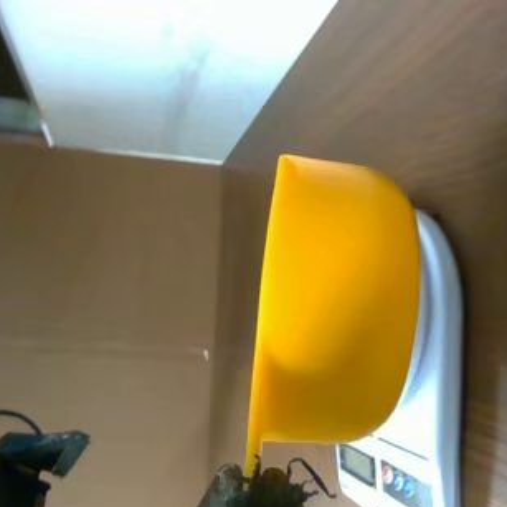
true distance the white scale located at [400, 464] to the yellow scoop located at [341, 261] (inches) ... 11.3
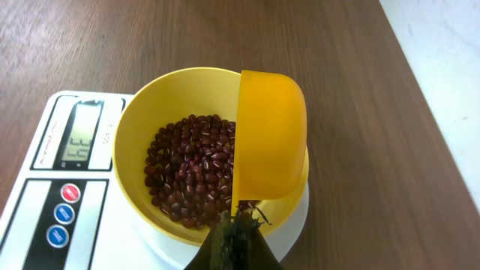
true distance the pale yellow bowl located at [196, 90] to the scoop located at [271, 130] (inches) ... 4.0
